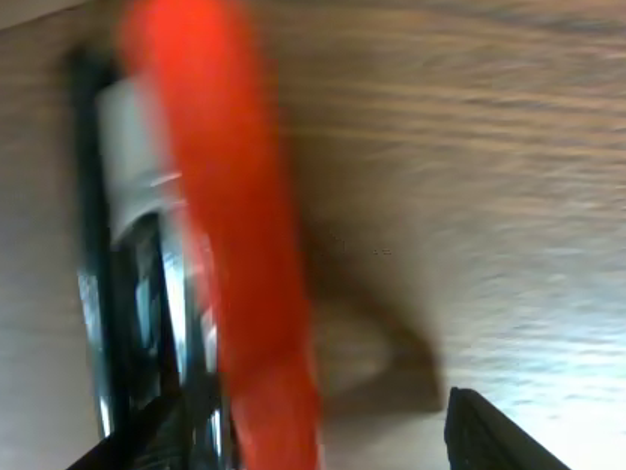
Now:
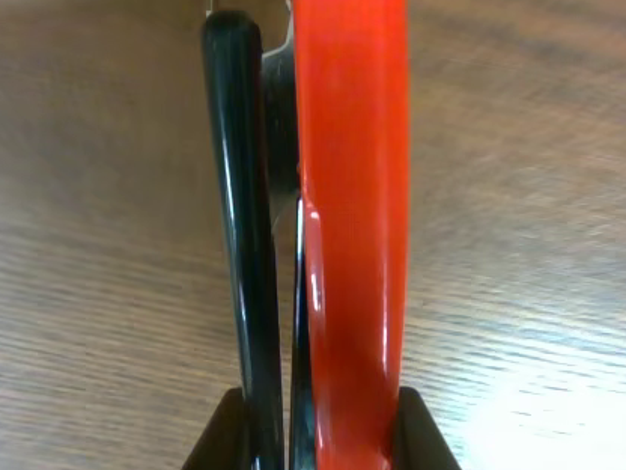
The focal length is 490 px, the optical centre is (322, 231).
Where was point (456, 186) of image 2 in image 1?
[474, 203]
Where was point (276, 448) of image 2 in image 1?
on the gripper
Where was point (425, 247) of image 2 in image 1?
[446, 281]
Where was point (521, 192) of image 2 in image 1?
[554, 200]
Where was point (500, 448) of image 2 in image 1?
out of view
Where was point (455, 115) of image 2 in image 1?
[461, 118]
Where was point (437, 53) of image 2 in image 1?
[429, 48]
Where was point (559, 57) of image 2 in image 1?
[577, 34]
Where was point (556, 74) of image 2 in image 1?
[576, 54]
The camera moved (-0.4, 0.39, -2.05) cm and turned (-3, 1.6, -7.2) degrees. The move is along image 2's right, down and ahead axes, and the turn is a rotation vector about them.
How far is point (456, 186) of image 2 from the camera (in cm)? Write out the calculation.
Match in image 1: (474, 203)
Lens distortion: small
With the camera's turn undone = (474, 203) rotated by (3, -1.6, 7.2) degrees = (464, 196)
Disparity in y = 196 − 186 = 10 px
Pixels from centre = 196 − 231 = -35 px
Depth = (focal length × move down − pixels from centre × move ahead) / disparity = (490 × 0.39 − (-35) × (-2.05)) / 10 = (191.1 − 71.75) / 10 = 119.35 / 10 = 11.9 cm
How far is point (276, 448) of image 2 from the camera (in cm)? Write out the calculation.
Match in image 1: it moves with the camera, so can't triangulate
Depth by eye ≈ 8.5 cm
